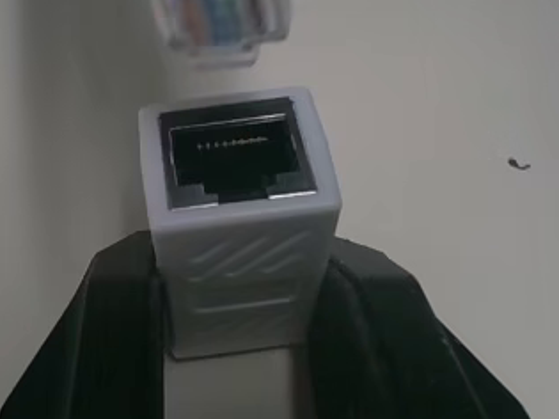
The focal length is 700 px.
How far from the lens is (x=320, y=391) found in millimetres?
88

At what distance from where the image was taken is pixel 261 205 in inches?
2.99

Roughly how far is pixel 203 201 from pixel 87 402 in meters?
0.024

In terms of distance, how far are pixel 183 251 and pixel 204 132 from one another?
0.014 metres

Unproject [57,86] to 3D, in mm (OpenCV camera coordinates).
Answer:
(-38, -21, 116)

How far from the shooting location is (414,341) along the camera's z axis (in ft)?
0.238

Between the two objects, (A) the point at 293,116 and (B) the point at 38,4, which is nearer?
(A) the point at 293,116

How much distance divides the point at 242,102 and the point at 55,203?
0.041 m

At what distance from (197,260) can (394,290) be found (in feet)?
0.072

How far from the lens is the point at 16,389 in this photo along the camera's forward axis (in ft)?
0.212

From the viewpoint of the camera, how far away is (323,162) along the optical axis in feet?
0.258

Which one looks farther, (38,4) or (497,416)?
(38,4)

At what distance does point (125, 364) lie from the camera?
2.65 inches

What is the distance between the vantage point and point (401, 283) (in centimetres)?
8.1

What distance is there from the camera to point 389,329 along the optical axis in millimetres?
74

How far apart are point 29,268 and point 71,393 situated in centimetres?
4.2

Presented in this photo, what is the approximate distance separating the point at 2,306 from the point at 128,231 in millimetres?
21

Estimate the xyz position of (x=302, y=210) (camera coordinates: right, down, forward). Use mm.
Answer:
(2, 0, 76)

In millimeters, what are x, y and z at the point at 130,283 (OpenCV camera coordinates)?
(-17, 8, 78)

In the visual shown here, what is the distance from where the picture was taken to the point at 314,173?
7.8cm
